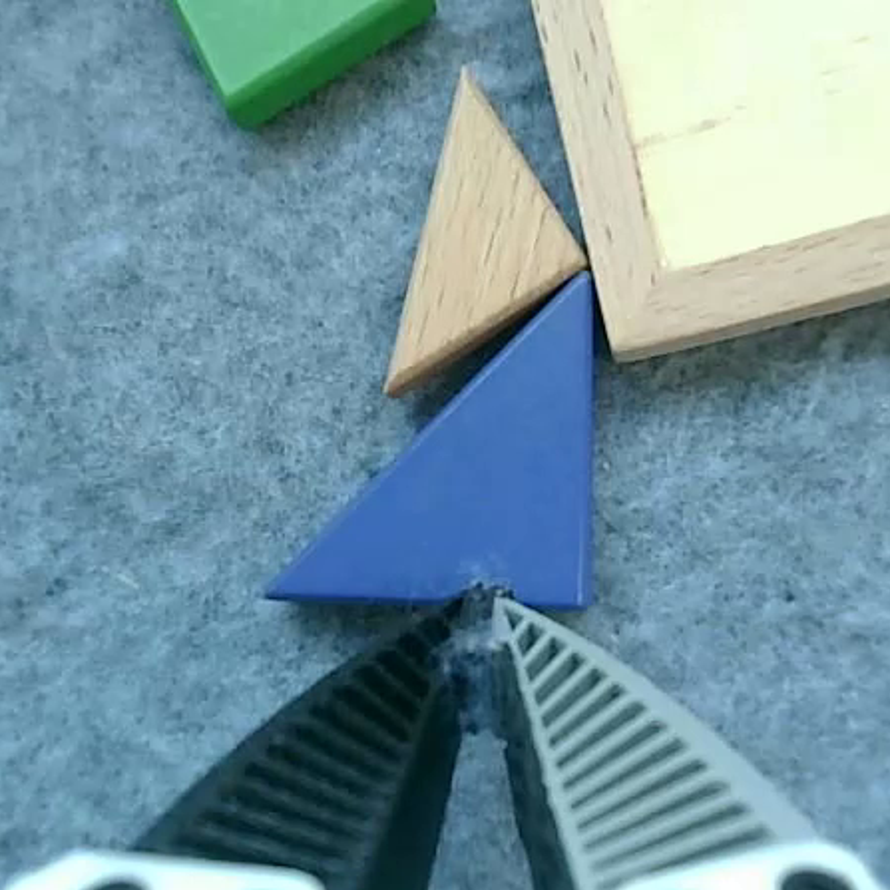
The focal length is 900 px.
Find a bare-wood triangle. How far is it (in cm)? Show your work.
Pixel: (478, 241)
Edges: (423, 230), (584, 269)
Size in pixels = sqrt((584 - 423)^2 + (269 - 230)^2) = 166 px
Actual size ≈ 2.3 cm
Depth = focal length * actual size / size in pixels = 900 * 2.3 / 166 = 12.5 cm
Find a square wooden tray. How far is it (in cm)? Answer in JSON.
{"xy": [845, 257], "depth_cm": 11.6}
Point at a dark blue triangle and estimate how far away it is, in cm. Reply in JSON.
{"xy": [474, 496], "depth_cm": 12.2}
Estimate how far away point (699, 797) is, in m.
0.08
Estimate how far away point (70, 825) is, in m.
0.14
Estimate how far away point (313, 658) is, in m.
0.14
